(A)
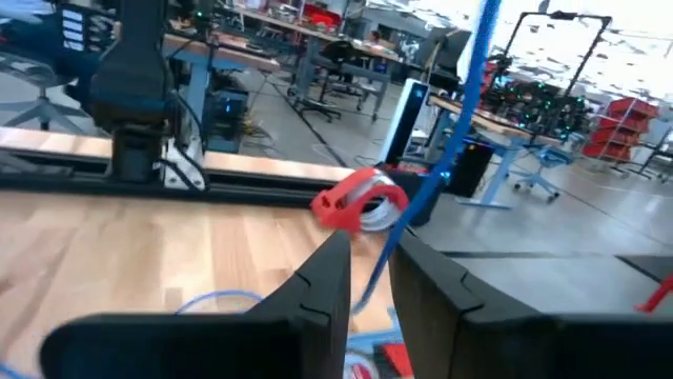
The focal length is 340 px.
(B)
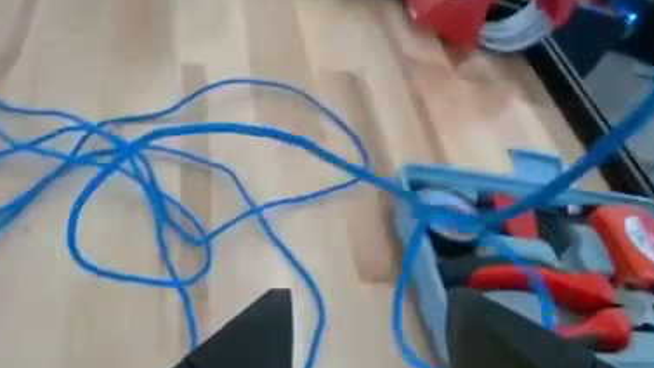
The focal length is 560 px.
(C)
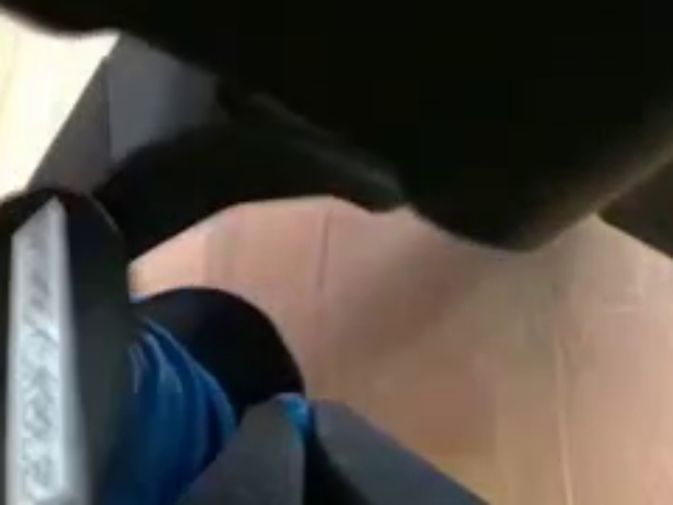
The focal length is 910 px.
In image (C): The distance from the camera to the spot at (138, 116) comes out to 5 inches.
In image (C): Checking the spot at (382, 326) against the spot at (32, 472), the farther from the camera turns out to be the spot at (382, 326).
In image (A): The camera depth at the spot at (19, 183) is 15 inches.
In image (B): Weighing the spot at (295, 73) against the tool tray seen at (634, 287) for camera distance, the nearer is the tool tray seen at (634, 287).
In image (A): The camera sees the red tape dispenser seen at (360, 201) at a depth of 19 inches.
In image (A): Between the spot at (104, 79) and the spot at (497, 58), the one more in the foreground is the spot at (104, 79).
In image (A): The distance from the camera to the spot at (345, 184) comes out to 20 inches.
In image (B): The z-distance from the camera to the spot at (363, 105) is 15 inches.
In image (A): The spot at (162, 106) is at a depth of 15 inches.
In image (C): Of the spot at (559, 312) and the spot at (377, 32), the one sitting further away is the spot at (559, 312).
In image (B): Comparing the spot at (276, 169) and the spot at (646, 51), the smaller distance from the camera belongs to the spot at (276, 169).
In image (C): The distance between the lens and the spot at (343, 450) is 3 inches.
